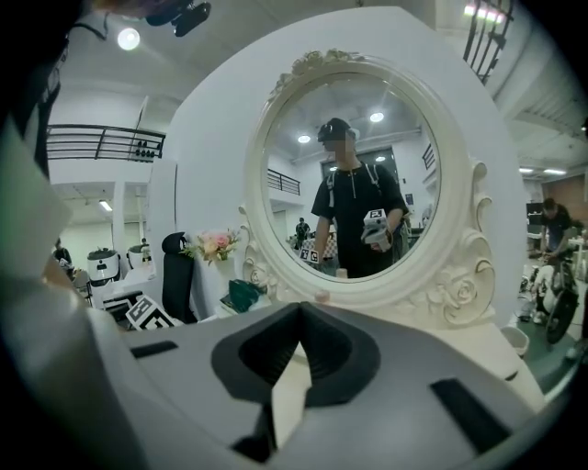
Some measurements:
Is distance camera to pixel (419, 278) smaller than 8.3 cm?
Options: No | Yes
No
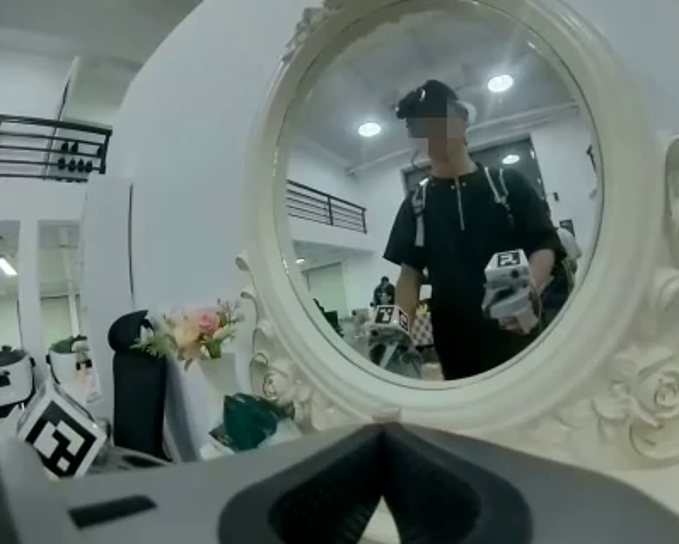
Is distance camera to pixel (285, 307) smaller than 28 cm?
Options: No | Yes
No
